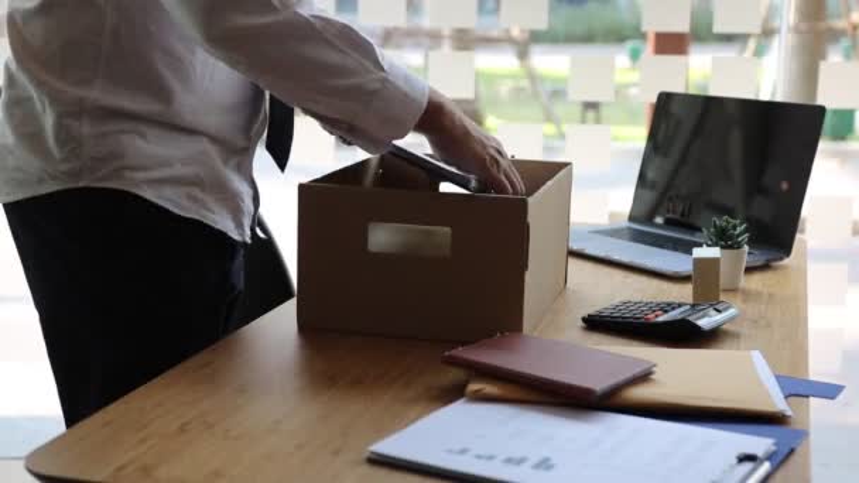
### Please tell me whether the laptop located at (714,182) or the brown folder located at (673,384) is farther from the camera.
laptop

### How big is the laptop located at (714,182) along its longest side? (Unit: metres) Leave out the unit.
0.40

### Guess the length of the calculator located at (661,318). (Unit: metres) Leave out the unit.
0.18

